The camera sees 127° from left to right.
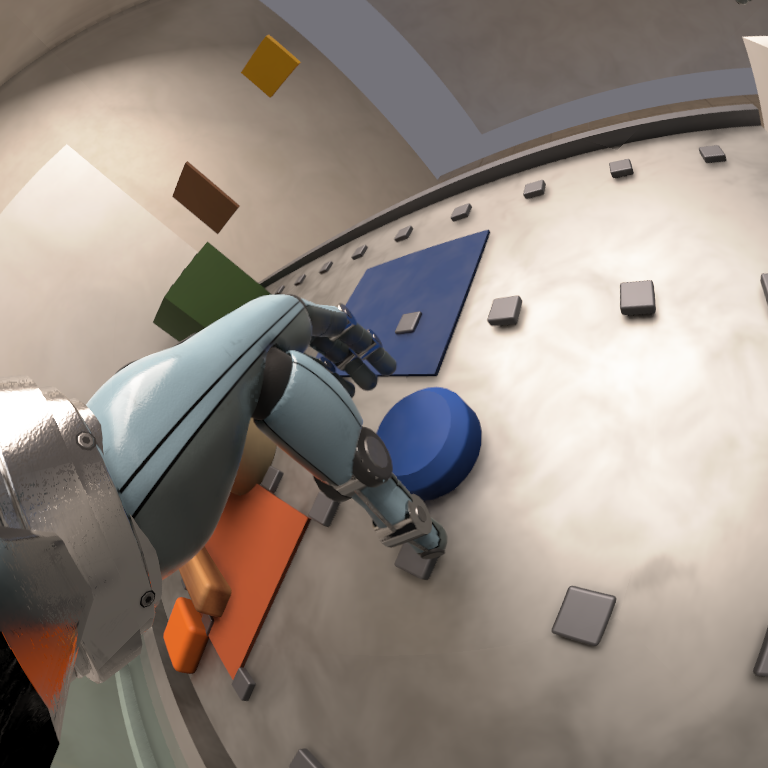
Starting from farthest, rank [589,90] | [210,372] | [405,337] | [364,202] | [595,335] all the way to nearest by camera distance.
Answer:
1. [589,90]
2. [364,202]
3. [405,337]
4. [595,335]
5. [210,372]

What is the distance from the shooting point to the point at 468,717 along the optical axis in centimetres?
11.1

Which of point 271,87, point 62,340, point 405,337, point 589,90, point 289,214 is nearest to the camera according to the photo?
point 405,337

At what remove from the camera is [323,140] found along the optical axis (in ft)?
6.23

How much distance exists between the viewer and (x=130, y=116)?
1070 millimetres

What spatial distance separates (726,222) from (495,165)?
302 millimetres

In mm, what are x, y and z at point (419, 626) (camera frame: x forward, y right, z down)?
(162, 20, 137)

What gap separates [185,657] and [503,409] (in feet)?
1.29

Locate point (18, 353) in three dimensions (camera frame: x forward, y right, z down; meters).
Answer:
(0.651, -1.159, -0.097)

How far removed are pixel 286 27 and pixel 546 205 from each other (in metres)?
3.02

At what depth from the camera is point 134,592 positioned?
0.133ft

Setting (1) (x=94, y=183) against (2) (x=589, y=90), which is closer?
(1) (x=94, y=183)

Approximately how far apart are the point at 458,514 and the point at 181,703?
1.276ft

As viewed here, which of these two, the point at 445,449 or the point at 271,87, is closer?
the point at 445,449

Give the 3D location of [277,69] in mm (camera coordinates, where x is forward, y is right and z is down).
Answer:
(384, -176, -520)

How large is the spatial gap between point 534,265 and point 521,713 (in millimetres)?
305

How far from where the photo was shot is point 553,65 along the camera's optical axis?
2.26 meters

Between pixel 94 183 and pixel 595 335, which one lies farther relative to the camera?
pixel 94 183

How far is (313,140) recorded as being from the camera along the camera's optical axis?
72.79 inches

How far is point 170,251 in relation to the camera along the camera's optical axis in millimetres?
1006

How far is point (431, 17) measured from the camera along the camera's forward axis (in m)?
2.23

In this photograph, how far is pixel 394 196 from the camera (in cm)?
233.9

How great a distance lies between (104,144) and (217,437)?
2.05m
